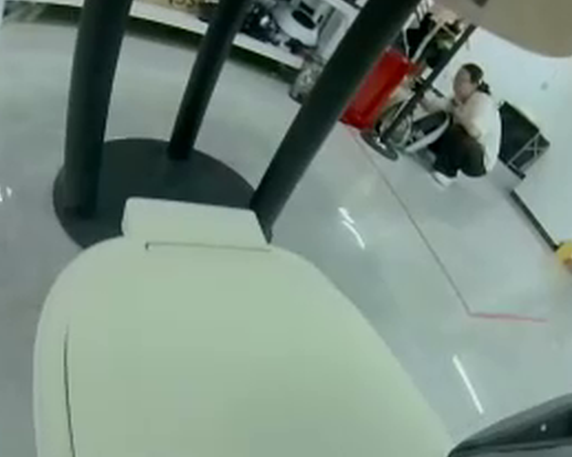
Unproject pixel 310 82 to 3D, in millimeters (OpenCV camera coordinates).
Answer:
(137, -868, 2050)

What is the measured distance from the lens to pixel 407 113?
2.20 meters

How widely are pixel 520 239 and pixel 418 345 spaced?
9.072 ft

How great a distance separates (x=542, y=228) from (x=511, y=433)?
539.4 cm

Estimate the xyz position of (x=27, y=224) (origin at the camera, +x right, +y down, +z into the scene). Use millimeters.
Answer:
(-559, -49, 654)

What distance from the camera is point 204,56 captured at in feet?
2.90

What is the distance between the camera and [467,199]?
8.756ft

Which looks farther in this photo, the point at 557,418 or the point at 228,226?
the point at 228,226

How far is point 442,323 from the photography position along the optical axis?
3.668 ft

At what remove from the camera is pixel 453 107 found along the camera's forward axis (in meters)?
2.41

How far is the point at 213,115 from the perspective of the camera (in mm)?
1428

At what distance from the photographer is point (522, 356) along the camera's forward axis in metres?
1.30

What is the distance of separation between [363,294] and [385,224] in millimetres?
541

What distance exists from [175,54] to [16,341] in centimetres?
177.5

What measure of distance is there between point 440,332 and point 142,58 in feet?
5.88

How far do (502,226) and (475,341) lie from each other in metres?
2.15

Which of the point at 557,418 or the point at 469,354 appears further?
the point at 469,354

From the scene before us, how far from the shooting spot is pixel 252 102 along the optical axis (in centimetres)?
174.0

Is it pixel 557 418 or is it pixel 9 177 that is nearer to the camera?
pixel 557 418

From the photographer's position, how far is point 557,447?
9.0 cm

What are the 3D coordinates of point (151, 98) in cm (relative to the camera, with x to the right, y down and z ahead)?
(-51.2, -53.0, 131.7)

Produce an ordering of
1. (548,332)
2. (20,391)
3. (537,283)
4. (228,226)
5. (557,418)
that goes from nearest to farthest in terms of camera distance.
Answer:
(557,418)
(228,226)
(20,391)
(548,332)
(537,283)

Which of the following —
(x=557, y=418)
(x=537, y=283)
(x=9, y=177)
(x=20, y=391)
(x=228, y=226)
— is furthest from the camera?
(x=537, y=283)
